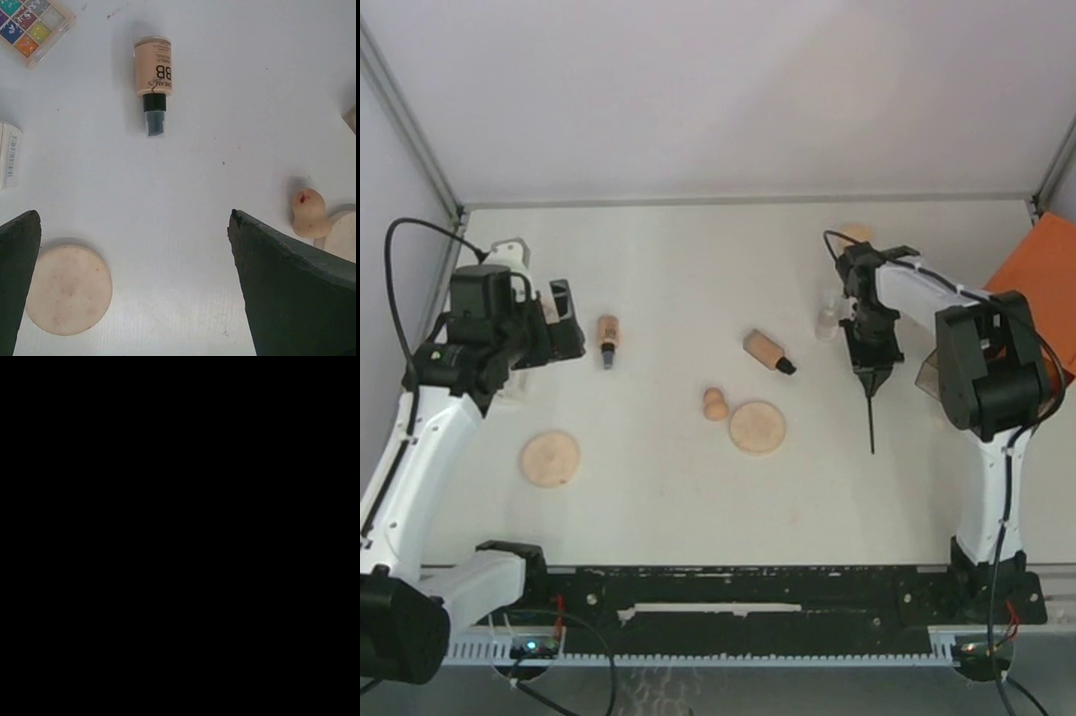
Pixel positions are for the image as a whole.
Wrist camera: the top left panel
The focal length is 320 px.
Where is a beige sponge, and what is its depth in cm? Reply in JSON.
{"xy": [307, 214], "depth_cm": 33.6}
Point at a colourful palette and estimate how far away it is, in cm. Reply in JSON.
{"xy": [24, 22], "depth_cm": 31.3}
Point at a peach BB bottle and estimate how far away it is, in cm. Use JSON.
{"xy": [154, 74], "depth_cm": 30.2}
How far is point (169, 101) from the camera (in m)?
0.339
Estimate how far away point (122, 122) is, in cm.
33.3
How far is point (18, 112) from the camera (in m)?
0.317
